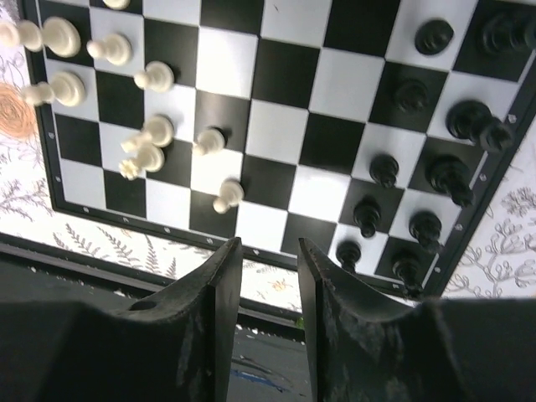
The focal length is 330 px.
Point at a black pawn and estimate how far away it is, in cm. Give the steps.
Position in the image: (434, 35)
Opposite edges: (421, 26), (444, 49)
Span in pixels = sqrt((444 - 421)^2 + (49 - 26)^2) = 33 px
Actual span ≈ 1.5 cm
Depth = focal length * actual span / span in pixels = 330 * 1.5 / 33 = 15.0 cm
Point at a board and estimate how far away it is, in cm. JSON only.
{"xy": [295, 77], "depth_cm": 17.1}
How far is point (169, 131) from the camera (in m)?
0.19
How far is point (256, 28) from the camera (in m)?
0.17
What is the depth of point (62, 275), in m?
0.30
